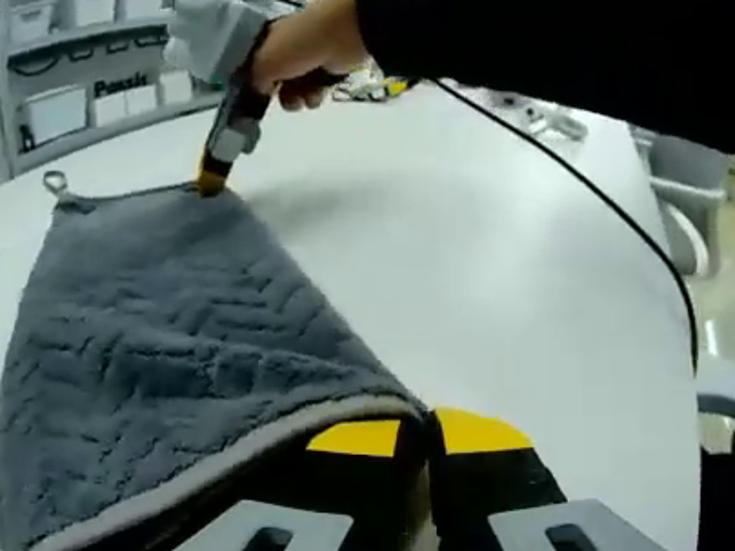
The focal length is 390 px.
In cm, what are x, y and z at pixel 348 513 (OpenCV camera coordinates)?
(-0.5, 4.7, 6.6)

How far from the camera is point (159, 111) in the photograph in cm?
198.0

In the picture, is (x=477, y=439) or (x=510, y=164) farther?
(x=510, y=164)

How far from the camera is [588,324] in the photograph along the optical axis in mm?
175

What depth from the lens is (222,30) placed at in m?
0.22

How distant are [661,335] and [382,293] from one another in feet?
0.51

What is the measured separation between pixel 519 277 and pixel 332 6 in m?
0.21

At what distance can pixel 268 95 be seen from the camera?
10.26 inches

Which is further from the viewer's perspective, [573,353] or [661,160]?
[661,160]

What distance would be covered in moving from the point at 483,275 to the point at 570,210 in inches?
5.78

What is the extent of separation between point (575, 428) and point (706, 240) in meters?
0.85

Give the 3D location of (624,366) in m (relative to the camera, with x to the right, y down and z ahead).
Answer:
(0.118, 0.045, 0.147)

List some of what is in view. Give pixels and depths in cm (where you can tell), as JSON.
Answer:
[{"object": "grey folded towel", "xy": [153, 353]}, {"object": "black cable", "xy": [590, 184]}, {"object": "white table", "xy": [481, 262], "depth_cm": 23.6}]

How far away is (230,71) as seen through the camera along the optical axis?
0.788 ft

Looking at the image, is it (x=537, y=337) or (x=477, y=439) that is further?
(x=537, y=337)

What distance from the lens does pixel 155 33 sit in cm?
196.7

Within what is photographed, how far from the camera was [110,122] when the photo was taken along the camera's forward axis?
177.3 cm

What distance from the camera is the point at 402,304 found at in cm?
20.3
